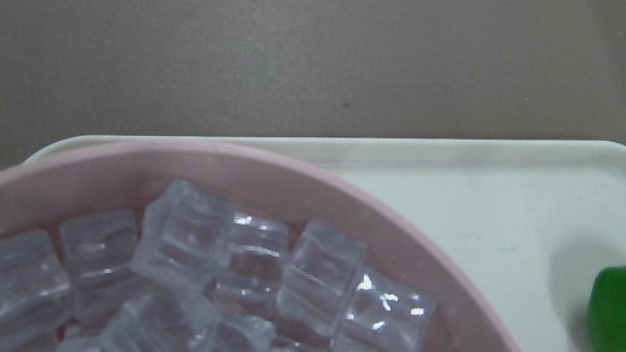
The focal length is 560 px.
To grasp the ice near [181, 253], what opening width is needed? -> 25 mm
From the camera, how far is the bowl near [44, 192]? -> 151 mm
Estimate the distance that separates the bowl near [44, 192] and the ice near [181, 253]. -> 41 mm
